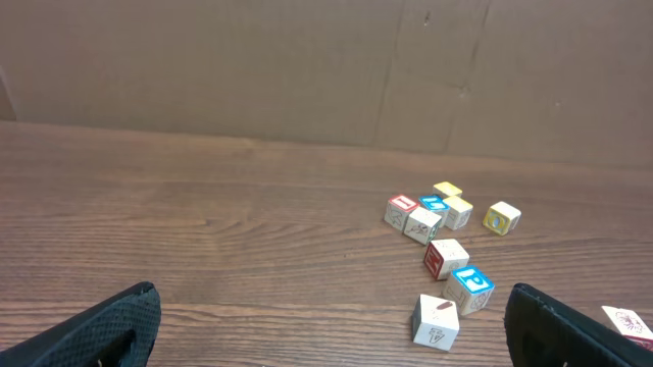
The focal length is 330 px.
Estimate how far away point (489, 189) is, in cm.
54.2
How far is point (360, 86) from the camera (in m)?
0.578
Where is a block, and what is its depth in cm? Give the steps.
Position in the image: (436, 326)
Edge pixels: (430, 345), (441, 299)
Apparent size = √((441 − 430)² + (345 − 299)²) = 47 px
Real size ≈ 3.9 cm
Distance from the camera = focal length × real size / apparent size = 330 × 3.9 / 47 = 27.4 cm
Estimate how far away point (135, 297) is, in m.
0.077
